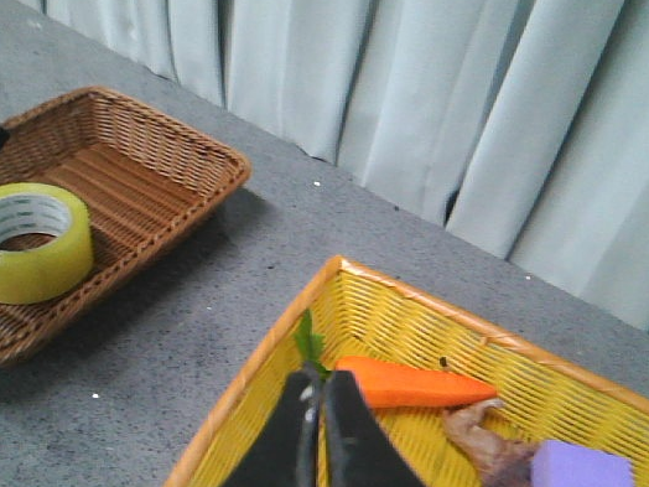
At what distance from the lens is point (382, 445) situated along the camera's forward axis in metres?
0.084

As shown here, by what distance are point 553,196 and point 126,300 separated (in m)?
0.445

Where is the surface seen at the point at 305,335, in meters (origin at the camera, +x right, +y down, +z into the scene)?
(-0.016, 0.076, 0.503)

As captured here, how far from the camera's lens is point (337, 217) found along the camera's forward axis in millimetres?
706

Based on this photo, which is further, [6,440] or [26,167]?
[26,167]

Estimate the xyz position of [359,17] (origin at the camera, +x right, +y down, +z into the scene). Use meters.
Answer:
(0.038, -0.242, 0.655)

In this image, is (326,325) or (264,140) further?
(264,140)

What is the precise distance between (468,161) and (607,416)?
0.286 metres

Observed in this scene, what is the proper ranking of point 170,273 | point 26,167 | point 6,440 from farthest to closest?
point 26,167
point 170,273
point 6,440

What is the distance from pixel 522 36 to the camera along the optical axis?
54.5cm

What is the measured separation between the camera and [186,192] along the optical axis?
674mm

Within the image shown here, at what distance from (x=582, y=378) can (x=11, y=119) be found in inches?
23.74

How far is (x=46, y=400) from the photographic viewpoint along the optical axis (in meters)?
0.482

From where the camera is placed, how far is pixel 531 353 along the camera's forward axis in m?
0.502

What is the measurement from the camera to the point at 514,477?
1.488 feet

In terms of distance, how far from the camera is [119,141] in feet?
2.323

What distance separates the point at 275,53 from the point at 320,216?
0.201 m

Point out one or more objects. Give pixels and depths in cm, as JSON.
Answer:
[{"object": "yellow basket", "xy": [255, 398], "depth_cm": 45.6}]
